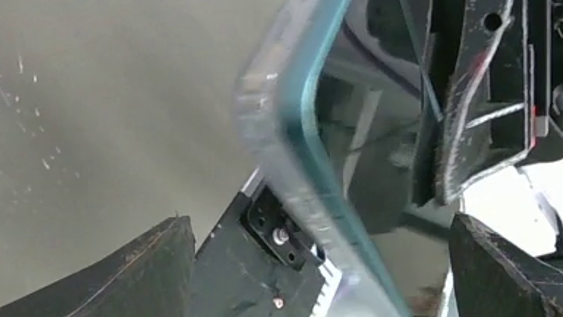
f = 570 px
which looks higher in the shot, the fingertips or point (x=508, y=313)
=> the fingertips
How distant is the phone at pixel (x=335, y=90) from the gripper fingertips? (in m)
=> 0.037 metres
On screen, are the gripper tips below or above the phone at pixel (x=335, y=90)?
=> below
